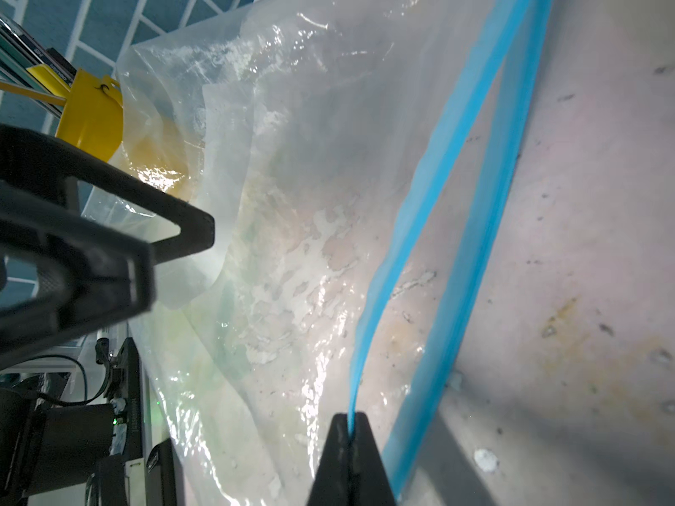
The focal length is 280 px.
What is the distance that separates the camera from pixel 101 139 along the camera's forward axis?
0.28 m

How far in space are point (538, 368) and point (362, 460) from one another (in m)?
0.06

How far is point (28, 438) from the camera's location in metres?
0.23

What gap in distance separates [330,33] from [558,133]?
0.523 ft

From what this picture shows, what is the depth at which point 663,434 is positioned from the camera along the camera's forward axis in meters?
0.06

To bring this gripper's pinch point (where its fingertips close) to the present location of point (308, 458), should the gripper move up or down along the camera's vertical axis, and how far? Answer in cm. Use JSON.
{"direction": "down", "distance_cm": 3.8}

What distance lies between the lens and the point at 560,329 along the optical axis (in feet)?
0.27

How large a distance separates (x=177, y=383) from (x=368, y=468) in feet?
0.77

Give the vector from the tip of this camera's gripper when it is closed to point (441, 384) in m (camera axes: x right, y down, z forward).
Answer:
(0.036, -0.009, 0.009)

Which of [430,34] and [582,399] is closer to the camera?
[582,399]

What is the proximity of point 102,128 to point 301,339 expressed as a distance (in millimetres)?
276

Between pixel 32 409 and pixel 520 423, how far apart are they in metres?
0.36

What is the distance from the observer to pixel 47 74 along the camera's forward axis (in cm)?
26.2

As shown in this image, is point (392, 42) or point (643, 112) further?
point (392, 42)

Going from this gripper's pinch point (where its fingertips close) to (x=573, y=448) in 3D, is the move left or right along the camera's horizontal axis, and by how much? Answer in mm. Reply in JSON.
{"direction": "right", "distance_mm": 63}

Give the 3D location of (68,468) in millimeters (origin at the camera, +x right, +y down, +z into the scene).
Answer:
(-222, 166, 235)

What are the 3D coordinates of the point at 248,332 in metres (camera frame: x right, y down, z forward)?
(-0.060, 0.051, 0.193)

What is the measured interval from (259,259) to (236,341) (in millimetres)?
56

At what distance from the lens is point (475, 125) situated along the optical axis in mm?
118

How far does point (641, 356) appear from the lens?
7.0cm

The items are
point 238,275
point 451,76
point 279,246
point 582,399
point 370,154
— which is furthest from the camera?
point 238,275

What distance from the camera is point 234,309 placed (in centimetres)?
21.3

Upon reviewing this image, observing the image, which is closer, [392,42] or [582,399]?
[582,399]

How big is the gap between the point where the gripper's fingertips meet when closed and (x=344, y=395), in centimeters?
3.7

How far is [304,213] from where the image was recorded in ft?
0.60

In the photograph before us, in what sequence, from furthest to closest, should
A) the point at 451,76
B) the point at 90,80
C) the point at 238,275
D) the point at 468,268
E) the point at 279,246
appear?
the point at 90,80
the point at 238,275
the point at 279,246
the point at 451,76
the point at 468,268

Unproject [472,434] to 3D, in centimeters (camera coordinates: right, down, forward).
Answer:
(4.4, 5.6, 9.0)
